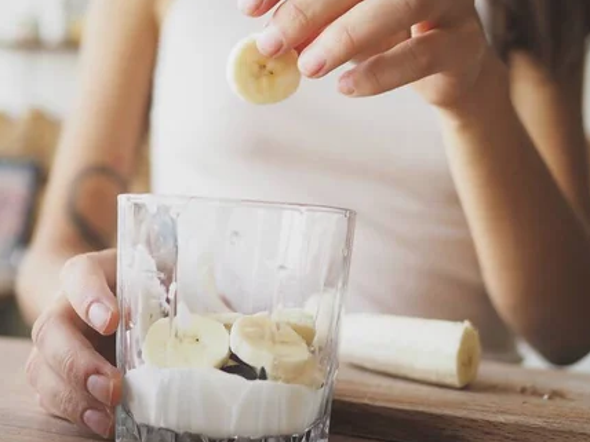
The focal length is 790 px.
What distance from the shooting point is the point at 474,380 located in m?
0.56

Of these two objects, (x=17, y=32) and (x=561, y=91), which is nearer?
(x=561, y=91)

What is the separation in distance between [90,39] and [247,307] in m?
0.74

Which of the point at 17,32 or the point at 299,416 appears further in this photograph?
the point at 17,32

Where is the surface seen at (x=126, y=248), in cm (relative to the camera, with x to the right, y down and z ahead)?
(-8, 1, 38)

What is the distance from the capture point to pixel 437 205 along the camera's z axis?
935 millimetres

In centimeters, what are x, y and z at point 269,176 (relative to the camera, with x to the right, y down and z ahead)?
(-3, -5, 92)

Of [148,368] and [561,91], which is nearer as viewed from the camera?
[148,368]

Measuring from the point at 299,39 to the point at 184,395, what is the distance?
7.6 inches

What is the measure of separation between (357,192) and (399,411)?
50cm

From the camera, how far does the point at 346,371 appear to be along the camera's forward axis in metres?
0.57

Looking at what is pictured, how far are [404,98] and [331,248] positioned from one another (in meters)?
0.58

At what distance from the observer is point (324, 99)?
0.93m

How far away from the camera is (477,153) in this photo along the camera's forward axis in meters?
0.61

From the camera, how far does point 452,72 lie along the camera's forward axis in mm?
494

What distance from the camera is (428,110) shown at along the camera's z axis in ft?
3.00

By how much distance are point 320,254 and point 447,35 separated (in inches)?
6.9

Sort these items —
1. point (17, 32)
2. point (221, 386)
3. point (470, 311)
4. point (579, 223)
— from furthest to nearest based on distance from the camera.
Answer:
1. point (17, 32)
2. point (470, 311)
3. point (579, 223)
4. point (221, 386)

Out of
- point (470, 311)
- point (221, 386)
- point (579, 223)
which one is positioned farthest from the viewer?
point (470, 311)

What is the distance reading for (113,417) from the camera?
15.5 inches

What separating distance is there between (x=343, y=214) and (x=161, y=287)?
92 millimetres

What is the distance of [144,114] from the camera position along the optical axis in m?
1.00

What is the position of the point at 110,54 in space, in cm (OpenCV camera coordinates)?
(-23, -21, 97)
